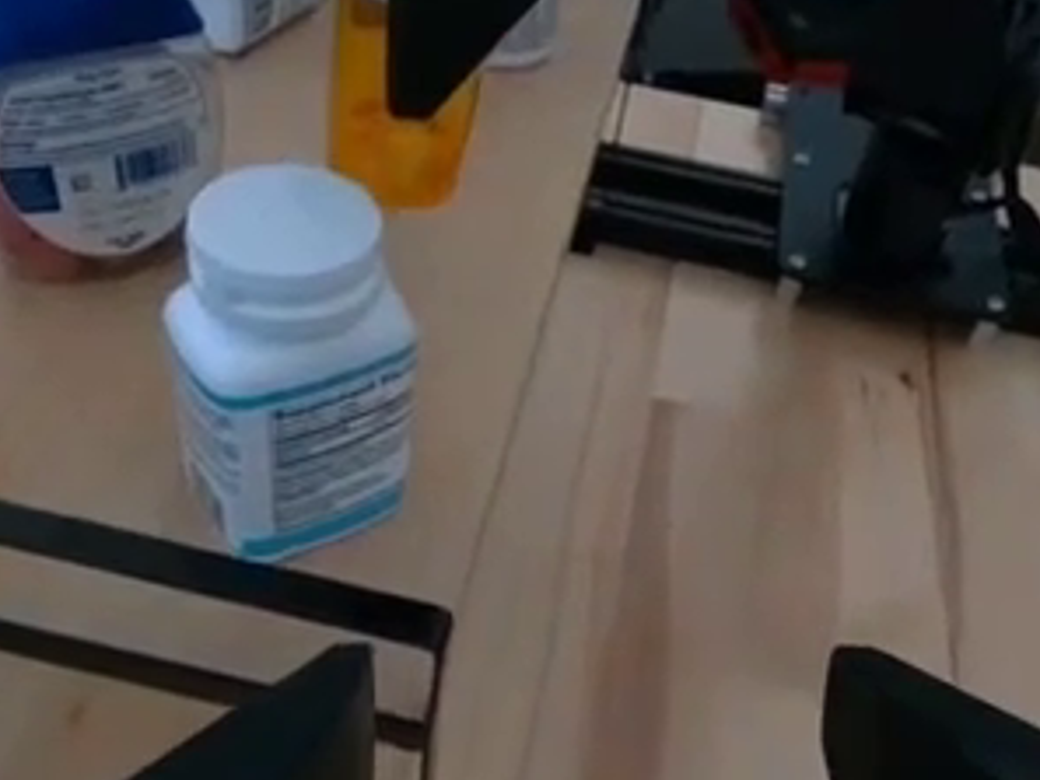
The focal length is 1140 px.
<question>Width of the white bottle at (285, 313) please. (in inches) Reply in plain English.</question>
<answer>Around 2.0 in, I'd say.</answer>
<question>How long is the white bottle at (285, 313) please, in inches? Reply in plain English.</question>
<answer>Estimated 3.4 in.</answer>
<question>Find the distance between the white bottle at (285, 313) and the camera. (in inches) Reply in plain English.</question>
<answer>8.8 in or so.</answer>
